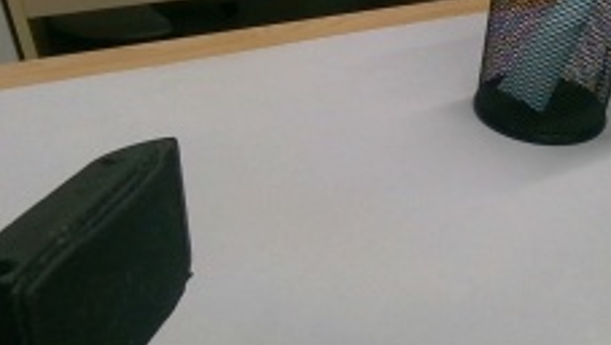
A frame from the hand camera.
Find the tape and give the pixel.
I don't see the tape anywhere in the frame.
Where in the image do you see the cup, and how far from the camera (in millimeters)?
x=558, y=55, 292 millimeters
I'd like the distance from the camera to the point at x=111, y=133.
348 millimeters
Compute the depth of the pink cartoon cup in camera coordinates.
There isn't a pink cartoon cup in this view.
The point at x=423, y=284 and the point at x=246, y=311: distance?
71 millimeters
